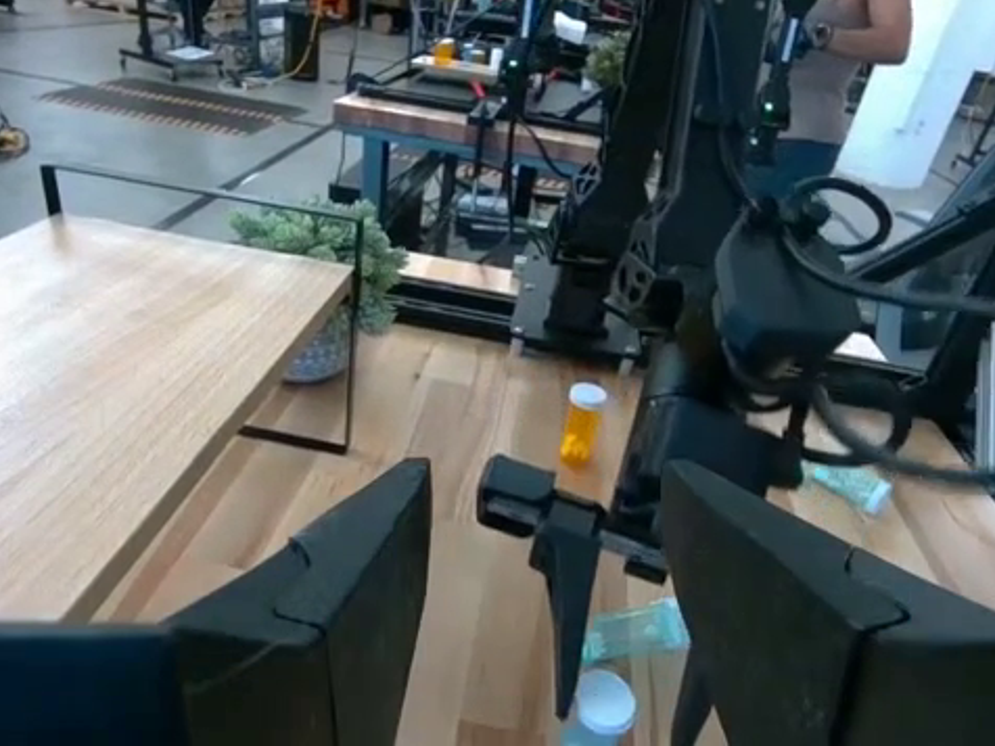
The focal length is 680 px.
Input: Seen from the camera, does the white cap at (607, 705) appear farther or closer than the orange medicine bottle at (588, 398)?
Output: closer
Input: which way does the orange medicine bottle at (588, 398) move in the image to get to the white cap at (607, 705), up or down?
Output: down
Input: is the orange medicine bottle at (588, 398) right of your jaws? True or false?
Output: true
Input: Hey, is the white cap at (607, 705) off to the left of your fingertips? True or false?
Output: false
